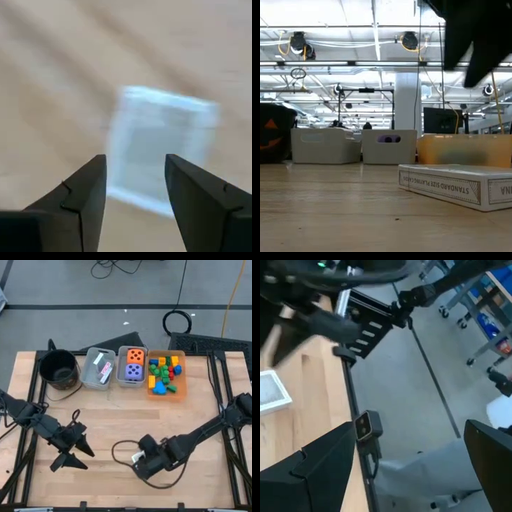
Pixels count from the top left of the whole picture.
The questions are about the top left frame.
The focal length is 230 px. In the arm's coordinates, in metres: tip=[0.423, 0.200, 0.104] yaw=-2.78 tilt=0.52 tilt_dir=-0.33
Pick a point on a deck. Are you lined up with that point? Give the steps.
Deck: pixel (158, 139)
Spot straight below the gripper: (170, 143)
Offset right in the image ≈ -0.010 m
Offset up in the image ≈ 0.003 m
Image right, in the arm's axes = (cos(yaw), sin(yaw)) = (cos(-2.78), sin(-2.78)) = (-0.935, -0.354)
Image up, in the arm's axes = (-sin(yaw), cos(yaw)) = (0.354, -0.935)
Move = offset right × image right + offset up × image up = -0.010 × (-0.935, -0.354) + 0.003 × (0.354, -0.935) = (0.010, 0.001) m
Target = tip + move = (0.423, 0.200) + (0.010, 0.001) = (0.433, 0.201) m
Distance to move = √(0.010² + 0.001²) = 0.010 m
Lined up (within 0.02 m)? 0.010 < 0.02, so yes
